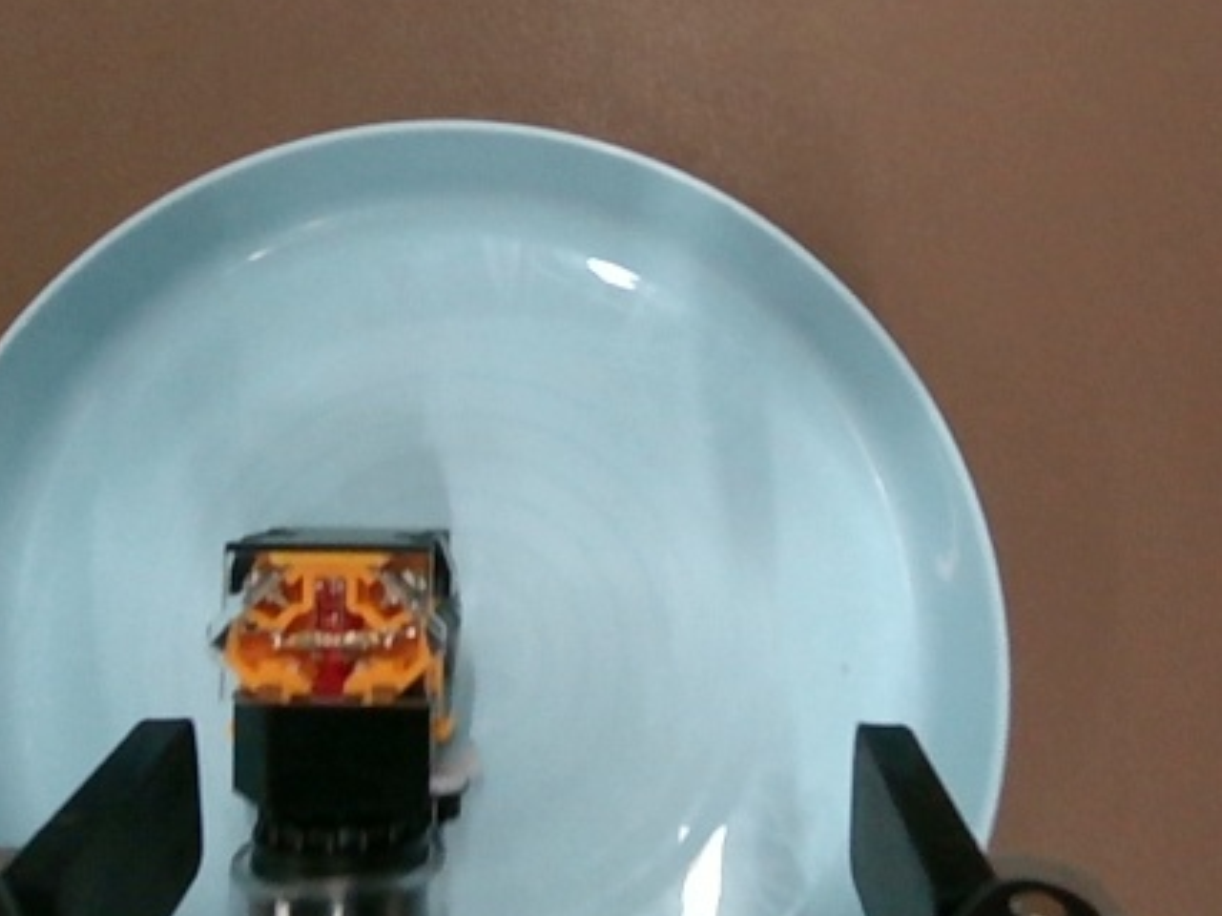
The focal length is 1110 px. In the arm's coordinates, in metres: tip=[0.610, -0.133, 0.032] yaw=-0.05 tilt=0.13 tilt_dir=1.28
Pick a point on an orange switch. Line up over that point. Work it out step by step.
Orange switch: pixel (336, 739)
Where the gripper would land: (532, 721)
Gap right in the picture ≈ -0.028 m
Gap up in the picture ≈ 0.006 m
Picture right, in the arm's axes = (cos(yaw), sin(yaw)) = (cos(-0.05), sin(-0.05)) = (0.999, -0.050)
Picture up, in the arm's axes = (-sin(yaw), cos(yaw)) = (0.050, 0.999)
Move = gap right × picture right + gap up × picture up = -0.028 × (0.999, -0.050) + 0.006 × (0.050, 0.999) = (-0.028, 0.007) m
Goal = tip + move = (0.610, -0.133) + (-0.028, 0.007) = (0.582, -0.126) m
Length of the move = √((-0.028)² + 0.007²) = 0.029 m
Already lined up (within 0.02 m)? 0.029 ≥ 0.02, so no
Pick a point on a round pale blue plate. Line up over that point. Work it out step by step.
Round pale blue plate: pixel (445, 379)
Where the gripper would land: (532, 721)
Gap right in the picture ≈ -0.014 m
Gap up in the picture ≈ 0.061 m
Picture right, in the arm's axes = (cos(yaw), sin(yaw)) = (cos(-0.05), sin(-0.05)) = (0.999, -0.050)
Picture up, in the arm's axes = (-sin(yaw), cos(yaw)) = (0.050, 0.999)
Move = gap right × picture right + gap up × picture up = -0.014 × (0.999, -0.050) + 0.061 × (0.050, 0.999) = (-0.011, 0.062) m
Goal = tip + move = (0.610, -0.133) + (-0.011, 0.062) = (0.599, -0.071) m
Length of the move = √((-0.011)² + 0.062²) = 0.063 m
Already lined up (within 0.02 m)? 0.063 ≥ 0.02, so no
